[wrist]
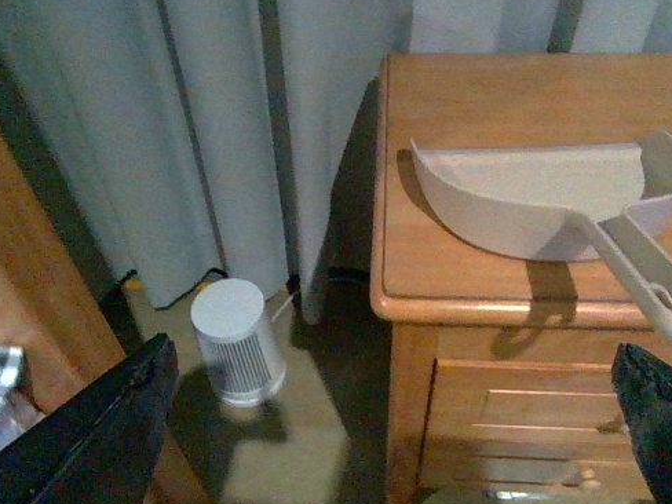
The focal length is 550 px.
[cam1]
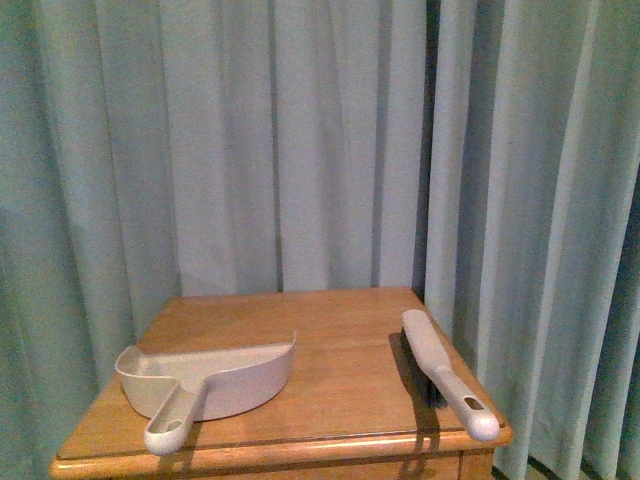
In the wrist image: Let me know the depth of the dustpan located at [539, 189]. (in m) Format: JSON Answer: {"answer_m": 0.482}
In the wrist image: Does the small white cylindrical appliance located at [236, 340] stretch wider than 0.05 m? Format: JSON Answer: {"answer": true}
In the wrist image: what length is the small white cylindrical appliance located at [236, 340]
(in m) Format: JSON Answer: {"answer_m": 0.216}
